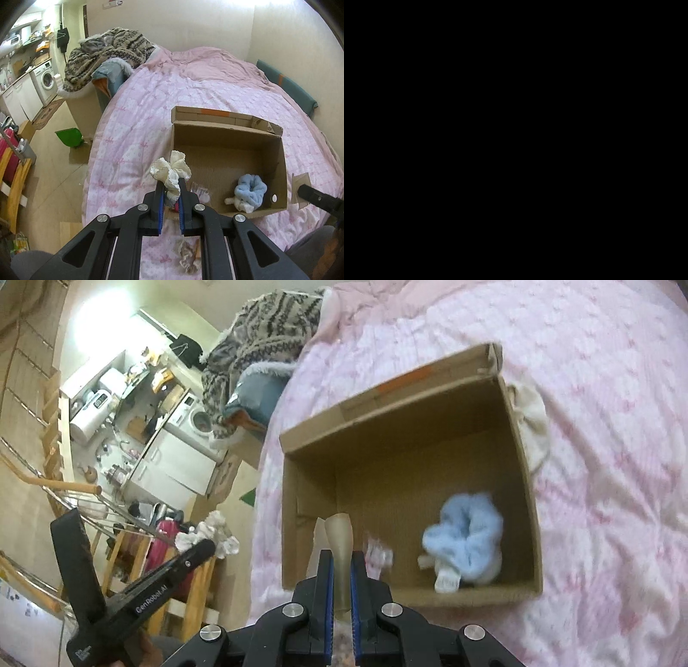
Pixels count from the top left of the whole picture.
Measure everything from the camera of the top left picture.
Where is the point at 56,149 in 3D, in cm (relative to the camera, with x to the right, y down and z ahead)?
(-115.2, 3.0, 97.6)

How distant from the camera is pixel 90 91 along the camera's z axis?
0.55 m

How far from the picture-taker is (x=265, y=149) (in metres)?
0.32

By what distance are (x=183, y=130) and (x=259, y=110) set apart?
589 mm

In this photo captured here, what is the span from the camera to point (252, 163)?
331 millimetres

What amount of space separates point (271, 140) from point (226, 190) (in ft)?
0.58

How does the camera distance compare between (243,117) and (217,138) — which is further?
(243,117)

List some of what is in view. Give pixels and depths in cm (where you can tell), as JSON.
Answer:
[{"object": "cardboard box", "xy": [228, 138], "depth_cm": 29.4}, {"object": "cream lace scrunchie", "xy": [171, 170]}, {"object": "small wrapped packet", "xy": [200, 191], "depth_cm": 29.9}]

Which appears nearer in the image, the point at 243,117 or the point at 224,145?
the point at 224,145

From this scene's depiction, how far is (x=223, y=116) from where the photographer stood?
1.382 ft

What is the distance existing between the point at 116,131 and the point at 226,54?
1.46 meters

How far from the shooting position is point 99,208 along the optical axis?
0.927 feet

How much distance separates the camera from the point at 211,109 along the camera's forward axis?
0.42 metres

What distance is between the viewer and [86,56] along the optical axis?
540 millimetres

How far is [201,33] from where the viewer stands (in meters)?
1.15

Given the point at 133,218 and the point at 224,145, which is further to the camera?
the point at 224,145

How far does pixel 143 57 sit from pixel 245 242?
878 millimetres

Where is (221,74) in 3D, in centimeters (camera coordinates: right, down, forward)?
(44.1, -61.5, 96.2)
